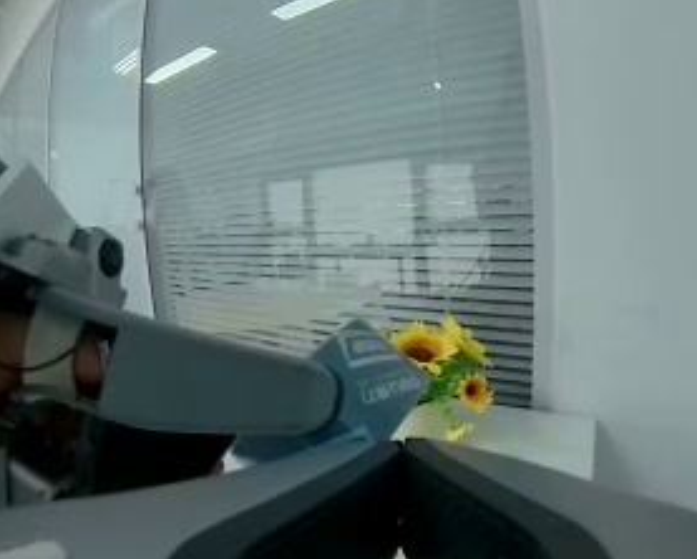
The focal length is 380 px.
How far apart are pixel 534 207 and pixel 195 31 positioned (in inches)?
36.75

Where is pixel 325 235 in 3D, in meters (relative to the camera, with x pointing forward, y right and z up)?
(0.712, -0.043, 0.082)

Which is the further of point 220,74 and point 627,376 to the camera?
point 220,74

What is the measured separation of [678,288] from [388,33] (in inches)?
23.33

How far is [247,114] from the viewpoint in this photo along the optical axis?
778mm

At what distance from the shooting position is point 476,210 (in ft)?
1.770

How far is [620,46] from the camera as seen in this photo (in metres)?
0.363

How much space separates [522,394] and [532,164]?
0.348 meters

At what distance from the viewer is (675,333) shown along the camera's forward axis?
393mm

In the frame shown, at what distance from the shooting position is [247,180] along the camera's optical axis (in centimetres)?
80.9

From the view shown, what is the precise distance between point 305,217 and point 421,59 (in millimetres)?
359

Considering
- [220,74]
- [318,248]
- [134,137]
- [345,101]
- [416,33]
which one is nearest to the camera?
[416,33]

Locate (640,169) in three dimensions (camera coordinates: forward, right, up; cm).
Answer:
(38.5, 36.9, 13.7)

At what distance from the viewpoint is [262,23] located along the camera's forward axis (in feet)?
2.350

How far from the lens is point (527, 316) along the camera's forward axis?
0.521 meters

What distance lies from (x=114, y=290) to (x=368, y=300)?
538mm

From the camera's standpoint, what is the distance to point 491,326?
55.7 cm

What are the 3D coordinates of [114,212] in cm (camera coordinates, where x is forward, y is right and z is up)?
(119.5, -79.6, 21.4)

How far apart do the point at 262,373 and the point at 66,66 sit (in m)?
2.101

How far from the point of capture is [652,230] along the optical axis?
1.280ft

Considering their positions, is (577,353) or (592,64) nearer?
(592,64)

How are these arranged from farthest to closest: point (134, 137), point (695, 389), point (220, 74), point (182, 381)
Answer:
point (134, 137) > point (220, 74) > point (695, 389) > point (182, 381)

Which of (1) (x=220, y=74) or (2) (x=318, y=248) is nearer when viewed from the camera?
(2) (x=318, y=248)
